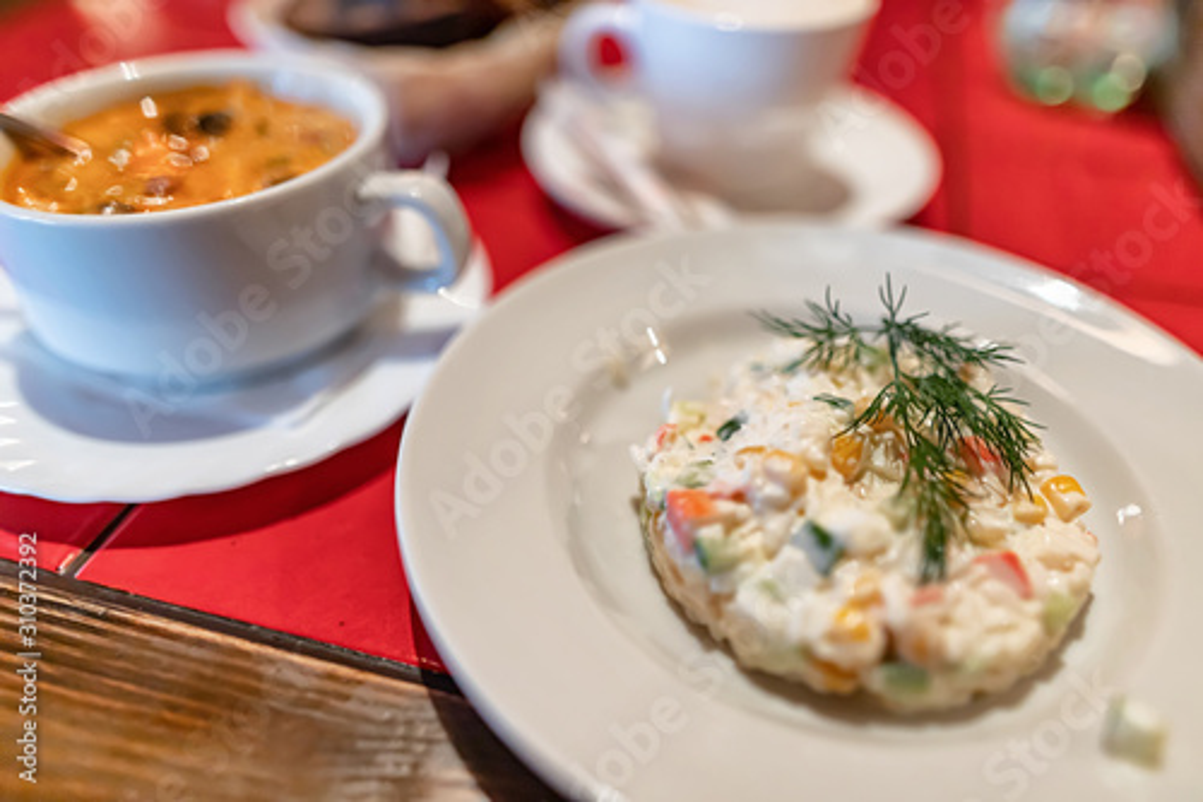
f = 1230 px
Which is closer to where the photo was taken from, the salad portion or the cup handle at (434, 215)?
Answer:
the salad portion
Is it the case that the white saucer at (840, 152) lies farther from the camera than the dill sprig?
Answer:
yes
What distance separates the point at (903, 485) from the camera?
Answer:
0.265 m
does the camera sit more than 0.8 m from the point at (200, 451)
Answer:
no
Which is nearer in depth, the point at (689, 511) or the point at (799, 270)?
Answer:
the point at (689, 511)
